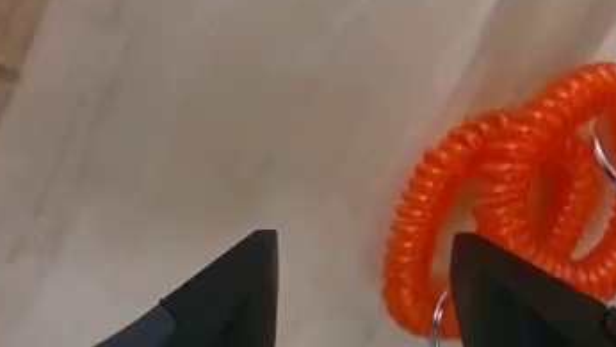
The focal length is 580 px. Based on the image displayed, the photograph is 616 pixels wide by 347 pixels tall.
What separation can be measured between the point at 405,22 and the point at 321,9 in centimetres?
1.8

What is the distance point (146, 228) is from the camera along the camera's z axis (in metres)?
0.12

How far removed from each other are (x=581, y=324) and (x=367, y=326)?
7.0 centimetres

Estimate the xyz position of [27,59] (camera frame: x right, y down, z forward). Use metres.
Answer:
(-0.051, -0.021, 0.105)

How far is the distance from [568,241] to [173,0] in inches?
3.75

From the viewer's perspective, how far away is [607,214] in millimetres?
130

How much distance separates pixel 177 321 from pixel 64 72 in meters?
0.06

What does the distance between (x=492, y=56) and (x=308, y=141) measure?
0.142 feet

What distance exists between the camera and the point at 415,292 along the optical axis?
119 millimetres

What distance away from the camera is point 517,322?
0.261ft

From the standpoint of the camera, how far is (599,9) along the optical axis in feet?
0.40

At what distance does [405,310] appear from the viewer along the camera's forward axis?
119 millimetres

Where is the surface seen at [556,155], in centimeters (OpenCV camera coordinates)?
(5.2, -0.4, 11.8)

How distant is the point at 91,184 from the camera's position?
0.11 meters

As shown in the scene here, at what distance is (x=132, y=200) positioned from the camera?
0.382ft

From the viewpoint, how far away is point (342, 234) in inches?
5.01

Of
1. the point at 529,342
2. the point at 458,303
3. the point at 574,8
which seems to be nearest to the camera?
the point at 529,342

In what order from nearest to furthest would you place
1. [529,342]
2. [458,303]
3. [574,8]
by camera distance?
[529,342]
[458,303]
[574,8]

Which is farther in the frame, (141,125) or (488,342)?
(141,125)

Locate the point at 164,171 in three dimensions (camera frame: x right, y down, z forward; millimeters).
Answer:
(-28, 0, 116)

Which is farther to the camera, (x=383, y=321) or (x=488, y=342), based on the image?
(x=383, y=321)
